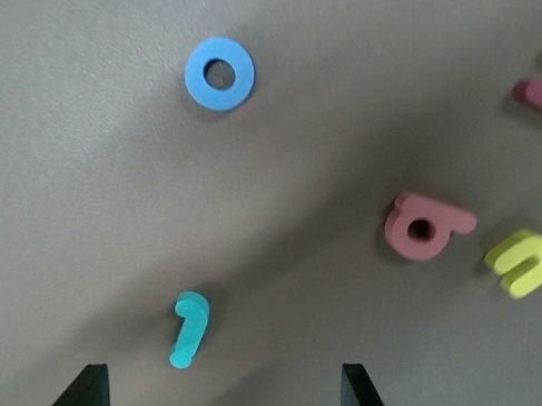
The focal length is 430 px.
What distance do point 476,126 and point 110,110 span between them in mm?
142

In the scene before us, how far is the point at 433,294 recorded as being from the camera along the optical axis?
0.624 feet

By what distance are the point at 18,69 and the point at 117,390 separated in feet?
0.46

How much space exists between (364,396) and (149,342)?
0.10 metres

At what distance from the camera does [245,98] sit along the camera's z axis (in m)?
0.16

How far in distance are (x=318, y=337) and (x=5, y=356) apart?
0.456ft

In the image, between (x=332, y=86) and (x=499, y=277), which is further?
(x=499, y=277)

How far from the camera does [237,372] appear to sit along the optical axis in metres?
0.19

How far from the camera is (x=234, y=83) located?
15.5 cm

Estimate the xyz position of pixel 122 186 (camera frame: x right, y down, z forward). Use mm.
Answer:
(-58, -7, 168)

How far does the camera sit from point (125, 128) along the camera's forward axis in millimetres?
163

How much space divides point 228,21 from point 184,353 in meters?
0.13

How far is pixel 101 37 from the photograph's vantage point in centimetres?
15.4

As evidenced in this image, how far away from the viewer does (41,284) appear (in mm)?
175

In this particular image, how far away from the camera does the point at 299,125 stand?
0.17 meters

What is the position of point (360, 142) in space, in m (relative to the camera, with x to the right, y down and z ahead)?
(0.035, -0.023, 0.171)

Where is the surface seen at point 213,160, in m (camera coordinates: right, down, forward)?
(-0.023, -0.016, 0.168)

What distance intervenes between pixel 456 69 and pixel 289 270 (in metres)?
0.10

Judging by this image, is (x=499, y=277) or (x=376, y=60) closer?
(x=376, y=60)

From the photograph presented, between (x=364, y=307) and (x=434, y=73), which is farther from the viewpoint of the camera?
(x=364, y=307)

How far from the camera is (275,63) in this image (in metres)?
0.16
